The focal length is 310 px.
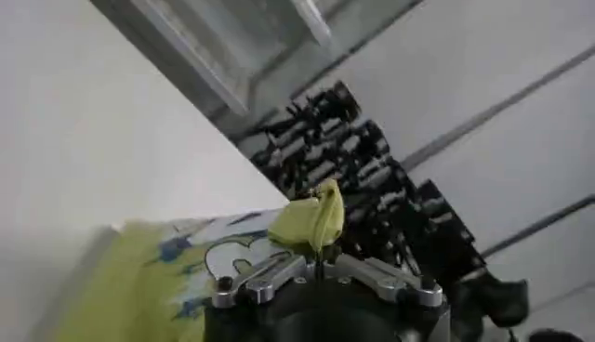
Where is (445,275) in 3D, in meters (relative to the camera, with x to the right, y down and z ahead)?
(0.811, 0.553, 1.681)

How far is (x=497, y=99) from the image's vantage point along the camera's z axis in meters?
1.854

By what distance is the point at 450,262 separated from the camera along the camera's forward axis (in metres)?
1.674

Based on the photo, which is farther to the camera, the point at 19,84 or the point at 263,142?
the point at 263,142

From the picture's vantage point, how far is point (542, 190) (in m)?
2.327

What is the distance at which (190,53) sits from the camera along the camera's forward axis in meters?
0.908

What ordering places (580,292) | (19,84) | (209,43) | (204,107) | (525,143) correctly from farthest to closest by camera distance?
1. (580,292)
2. (525,143)
3. (204,107)
4. (209,43)
5. (19,84)

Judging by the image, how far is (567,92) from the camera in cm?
187.8

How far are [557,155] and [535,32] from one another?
0.968 m

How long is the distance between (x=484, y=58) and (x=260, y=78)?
1.285 m

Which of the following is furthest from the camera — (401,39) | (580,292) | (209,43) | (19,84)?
(580,292)

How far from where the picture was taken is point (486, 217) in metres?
2.391

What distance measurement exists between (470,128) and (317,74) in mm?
1457

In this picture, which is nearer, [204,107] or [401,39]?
[204,107]

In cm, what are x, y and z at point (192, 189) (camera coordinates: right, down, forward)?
(-14.1, 1.9, 41.0)

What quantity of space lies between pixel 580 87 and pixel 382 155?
4.705 feet

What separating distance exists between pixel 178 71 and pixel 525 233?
2865mm

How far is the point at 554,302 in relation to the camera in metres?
3.099

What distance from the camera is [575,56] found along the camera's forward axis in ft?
5.748

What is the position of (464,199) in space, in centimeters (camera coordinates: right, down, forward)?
(121.9, 17.8, 224.4)

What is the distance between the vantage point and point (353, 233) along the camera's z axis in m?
1.530

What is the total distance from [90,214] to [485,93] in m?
2.095

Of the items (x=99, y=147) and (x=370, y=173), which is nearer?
(x=99, y=147)
